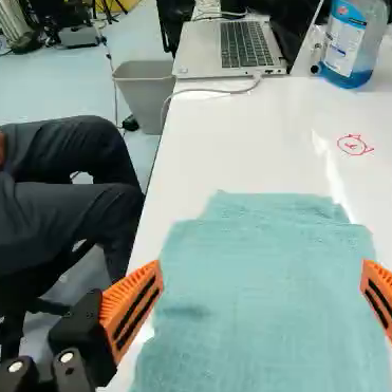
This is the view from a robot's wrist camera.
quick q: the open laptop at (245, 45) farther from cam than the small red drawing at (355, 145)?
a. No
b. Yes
b
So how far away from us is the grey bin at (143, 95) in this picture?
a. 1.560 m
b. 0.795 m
a
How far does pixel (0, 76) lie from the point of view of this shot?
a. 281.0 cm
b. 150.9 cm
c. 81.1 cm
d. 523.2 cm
a
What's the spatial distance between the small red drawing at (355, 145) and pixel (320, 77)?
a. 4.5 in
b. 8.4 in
b
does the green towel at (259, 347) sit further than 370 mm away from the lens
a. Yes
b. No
b
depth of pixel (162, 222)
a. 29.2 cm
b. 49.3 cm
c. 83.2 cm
a
